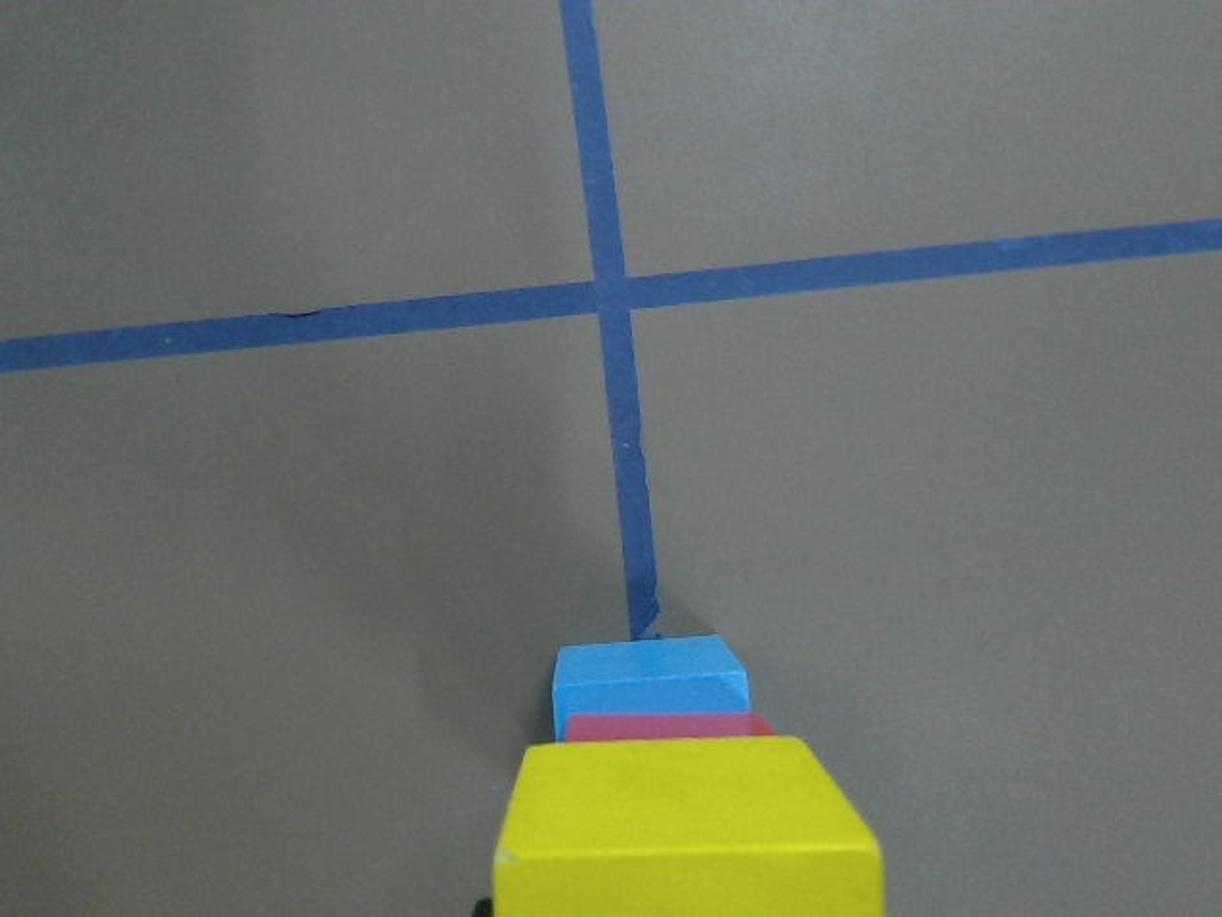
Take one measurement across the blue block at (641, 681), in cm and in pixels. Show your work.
Physical span ≈ 5.0 cm
Edges: (551, 695), (742, 666)
Span in the image = √((742 − 551)² + (695 − 666)²) = 193 px
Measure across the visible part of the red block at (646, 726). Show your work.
Physical span ≈ 5.0 cm
Edges: (567, 728), (768, 725)
Span in the image = √((768 − 567)² + (728 − 725)²) = 201 px
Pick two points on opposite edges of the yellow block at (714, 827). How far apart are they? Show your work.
Physical span ≈ 5.4 cm
Edges: (505, 827), (865, 827)
Span in the image = 865 − 505 = 360 px
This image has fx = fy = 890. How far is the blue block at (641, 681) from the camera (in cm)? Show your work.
Distance = focal length × physical span ÷ span in the image = 890 × 5.0 ÷ 193 = 23.1 cm
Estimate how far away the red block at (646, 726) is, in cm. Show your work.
Distance = focal length × physical span ÷ span in the image = 890 × 5.0 ÷ 201 = 22.1 cm
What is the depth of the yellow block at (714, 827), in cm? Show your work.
Distance = focal length × physical span ÷ span in the image = 890 × 5.4 ÷ 360 = 13.3 cm
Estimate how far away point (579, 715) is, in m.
0.222
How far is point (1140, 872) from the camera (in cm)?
27.8
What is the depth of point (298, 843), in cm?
27.2
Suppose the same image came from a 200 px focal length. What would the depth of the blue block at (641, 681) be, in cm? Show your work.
Distance = focal length × physical span ÷ span in the image = 200 × 5.0 ÷ 193 = 5.2 cm
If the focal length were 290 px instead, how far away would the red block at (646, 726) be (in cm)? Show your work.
Distance = focal length × physical span ÷ span in the image = 290 × 5.0 ÷ 201 = 7.2 cm
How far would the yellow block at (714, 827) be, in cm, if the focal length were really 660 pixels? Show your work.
Distance = focal length × physical span ÷ span in the image = 660 × 5.4 ÷ 360 = 9.9 cm
